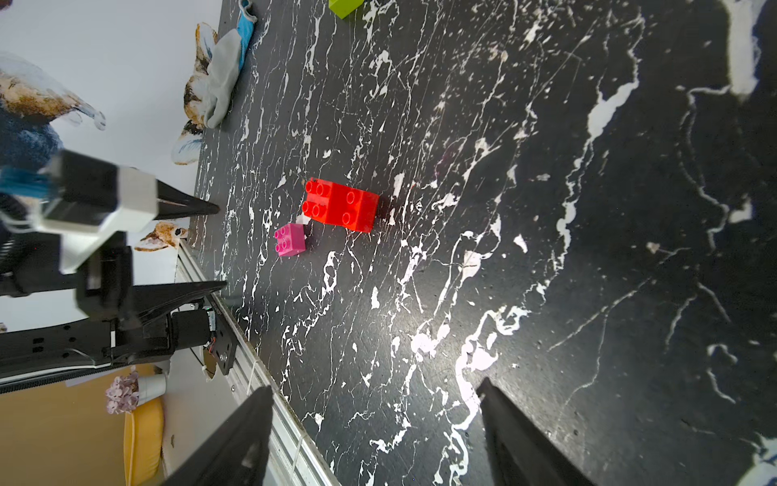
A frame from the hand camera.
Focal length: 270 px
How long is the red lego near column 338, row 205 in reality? 6.0 cm
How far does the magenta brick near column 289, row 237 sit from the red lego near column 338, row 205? 12.6 cm
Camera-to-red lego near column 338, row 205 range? 22.3 cm
